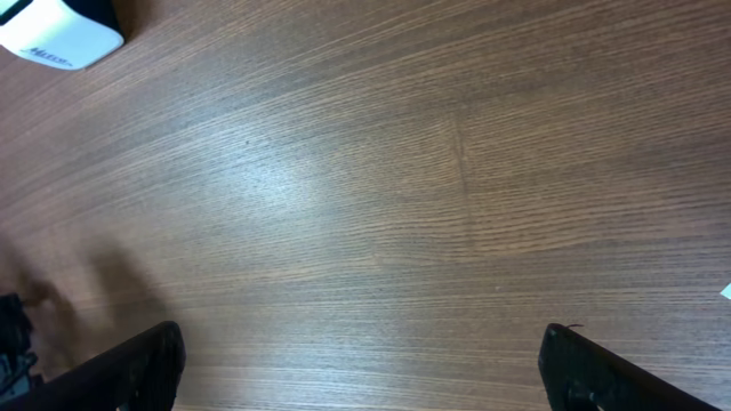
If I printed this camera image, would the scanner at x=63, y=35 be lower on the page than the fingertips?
No.
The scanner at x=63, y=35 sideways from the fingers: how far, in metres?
0.251 metres left.
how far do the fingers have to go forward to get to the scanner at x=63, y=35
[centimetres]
Around 26.3 centimetres.
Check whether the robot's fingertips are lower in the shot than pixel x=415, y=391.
No.
